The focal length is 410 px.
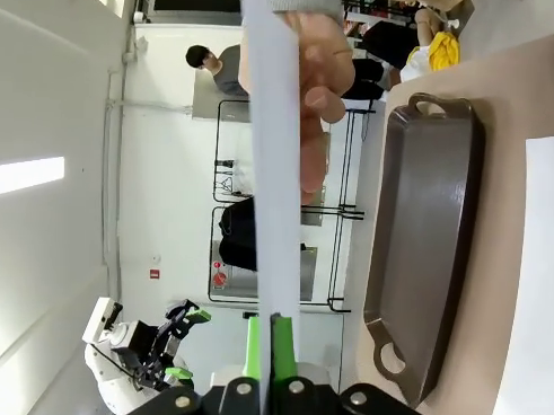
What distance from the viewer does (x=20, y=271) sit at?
2383mm

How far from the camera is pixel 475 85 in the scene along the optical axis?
42.4 centimetres

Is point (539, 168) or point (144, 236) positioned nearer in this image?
point (539, 168)

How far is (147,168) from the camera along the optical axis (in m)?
4.250

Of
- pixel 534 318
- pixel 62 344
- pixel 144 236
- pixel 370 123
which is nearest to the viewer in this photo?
pixel 534 318

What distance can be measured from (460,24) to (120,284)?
4.257 metres

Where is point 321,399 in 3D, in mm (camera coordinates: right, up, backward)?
(11, -49, -96)

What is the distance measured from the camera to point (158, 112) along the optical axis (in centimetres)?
416.4

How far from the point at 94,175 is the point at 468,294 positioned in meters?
3.839

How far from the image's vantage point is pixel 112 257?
164.59 inches

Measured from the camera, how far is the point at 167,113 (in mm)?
4165

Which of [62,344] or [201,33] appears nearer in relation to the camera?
[62,344]

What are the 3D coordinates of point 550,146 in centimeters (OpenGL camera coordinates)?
(23.4, 5.4, -29.2)

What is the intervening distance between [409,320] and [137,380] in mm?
447

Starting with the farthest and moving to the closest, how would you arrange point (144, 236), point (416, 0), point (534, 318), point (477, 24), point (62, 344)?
point (144, 236) → point (62, 344) → point (416, 0) → point (477, 24) → point (534, 318)

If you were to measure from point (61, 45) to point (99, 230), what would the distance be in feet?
6.359

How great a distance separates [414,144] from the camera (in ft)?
1.978

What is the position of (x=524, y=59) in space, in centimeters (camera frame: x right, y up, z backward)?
(23.9, 14.5, -32.5)

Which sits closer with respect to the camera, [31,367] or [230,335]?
[31,367]

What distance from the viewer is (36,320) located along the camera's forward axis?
2588mm

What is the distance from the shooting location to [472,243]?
0.422 m

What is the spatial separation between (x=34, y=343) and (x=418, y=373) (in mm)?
2939

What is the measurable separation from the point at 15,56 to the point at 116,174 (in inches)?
85.28
